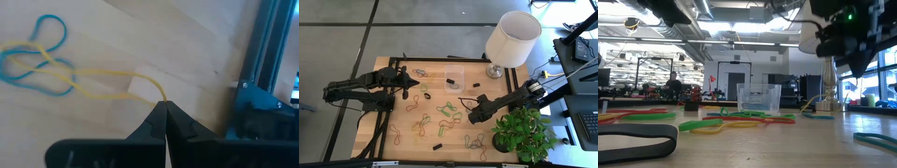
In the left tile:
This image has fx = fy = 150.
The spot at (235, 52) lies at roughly 26.8 cm from the camera.
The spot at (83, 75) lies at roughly 17.1 cm from the camera.
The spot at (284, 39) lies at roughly 27.7 cm from the camera.
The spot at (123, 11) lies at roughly 18.8 cm from the camera.
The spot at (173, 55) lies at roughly 21.7 cm from the camera.
